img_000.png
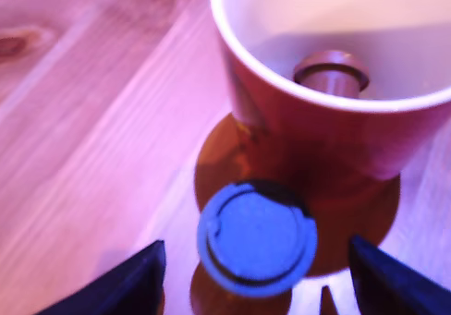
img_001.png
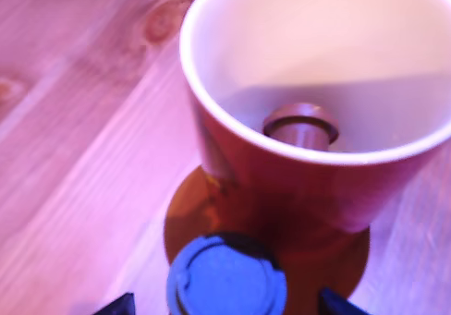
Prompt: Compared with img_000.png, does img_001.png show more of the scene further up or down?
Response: up

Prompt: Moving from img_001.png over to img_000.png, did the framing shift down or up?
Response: down

